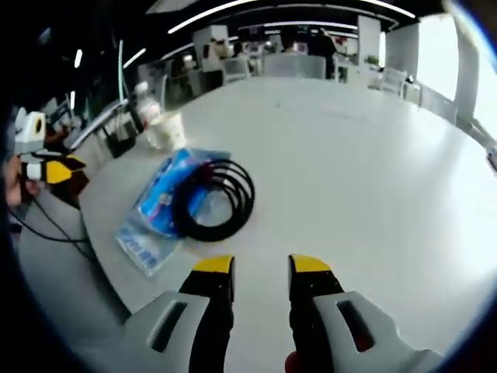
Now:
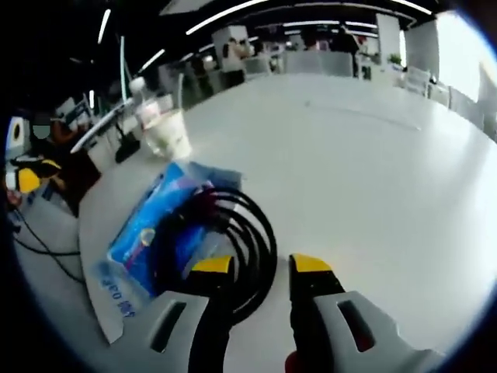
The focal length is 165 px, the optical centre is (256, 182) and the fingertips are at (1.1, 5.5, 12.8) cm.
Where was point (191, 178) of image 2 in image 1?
[194, 157]
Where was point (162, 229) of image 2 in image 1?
[177, 192]
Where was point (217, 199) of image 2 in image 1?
[216, 168]
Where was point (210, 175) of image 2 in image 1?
[208, 155]
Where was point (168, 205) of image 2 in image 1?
[180, 175]
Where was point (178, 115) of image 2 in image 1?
[179, 113]
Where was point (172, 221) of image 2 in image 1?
[184, 185]
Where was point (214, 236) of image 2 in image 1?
[214, 194]
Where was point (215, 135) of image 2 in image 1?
[206, 130]
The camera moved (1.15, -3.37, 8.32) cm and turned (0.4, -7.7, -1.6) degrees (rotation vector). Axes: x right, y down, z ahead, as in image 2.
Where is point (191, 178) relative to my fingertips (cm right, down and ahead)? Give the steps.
Match in image 1: (194, 157)
Lens distortion: small
Without the rotation = (194, 157) rotated by (-0.4, 7.7, 1.6) degrees = (219, 158)
Shift in x = 219 - 191 = 28 px
Pixels from centre = 219 - 256 = -37 px
Depth = (focal length * move right - pixels from centre * move ahead) / shift = (165 * 1.15 - (-37) * 8.32) / 28 = (189.75 - (-307.84)) / 28 = 497.59 / 28 = 17.8 cm
Right of the camera ~ -7.4 cm
Down from the camera ~ -0.4 cm
Offset = (right, down, depth) - fingertips = (-7.4, -0.4, 17.8) - (1.1, 5.5, 12.8) = (-8.5, -5.9, 5.0) cm
Between the fingers? no
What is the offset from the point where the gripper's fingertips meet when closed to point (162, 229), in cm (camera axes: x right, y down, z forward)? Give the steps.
Match in image 1: (177, 192)
Lens distortion: too large to triangulate
Depth ~ 13.5 cm
Right of the camera ~ -9.0 cm
Down from the camera ~ 4.6 cm
Offset = (right, down, depth) - fingertips = (-9.0, 4.6, 13.5) - (1.1, 5.5, 12.8) = (-10.1, -0.9, 0.7) cm
Between the fingers? no
